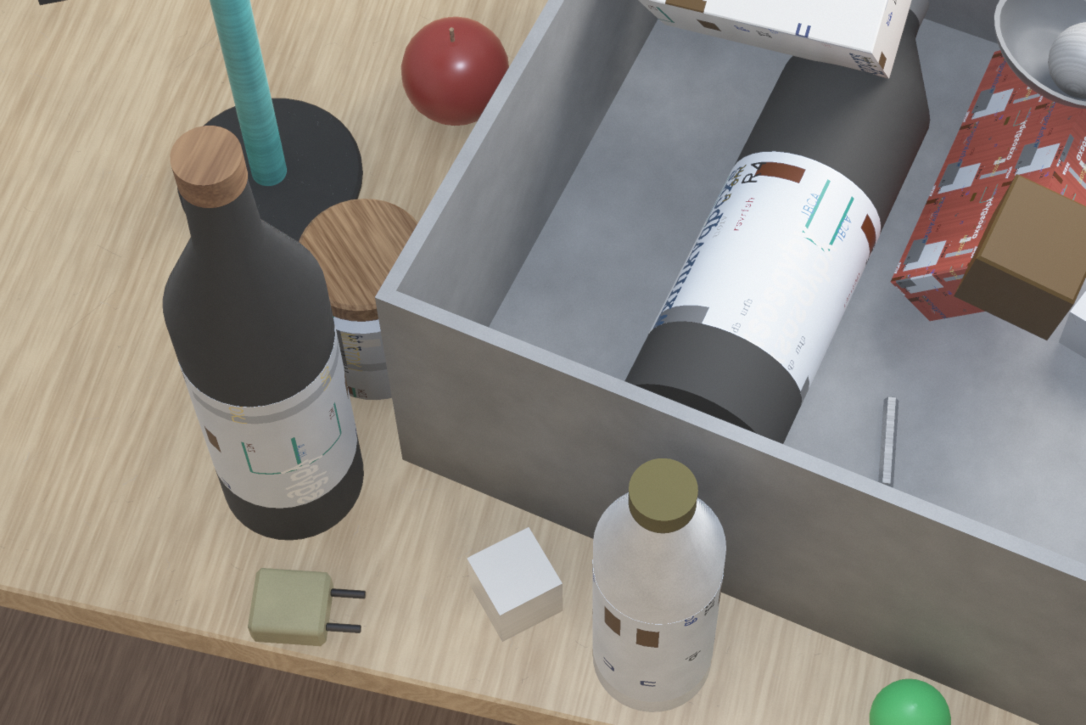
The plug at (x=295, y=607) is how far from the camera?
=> Around 1.100m
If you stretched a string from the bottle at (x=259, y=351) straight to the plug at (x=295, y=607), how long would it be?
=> Around 0.182m
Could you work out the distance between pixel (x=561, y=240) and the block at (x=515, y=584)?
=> Around 0.228m
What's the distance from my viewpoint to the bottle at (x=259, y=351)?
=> Around 0.972m
